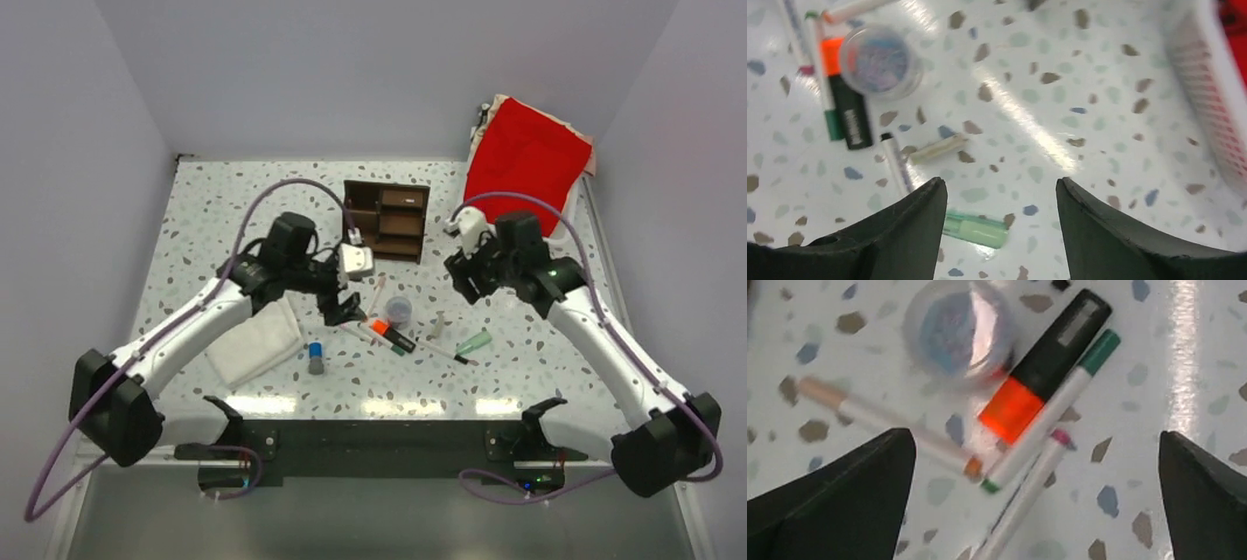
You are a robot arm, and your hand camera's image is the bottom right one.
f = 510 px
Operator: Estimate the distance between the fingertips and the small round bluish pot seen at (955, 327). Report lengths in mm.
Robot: approximately 145 mm
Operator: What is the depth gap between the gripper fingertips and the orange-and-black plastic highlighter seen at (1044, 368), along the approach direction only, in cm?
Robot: approximately 12 cm
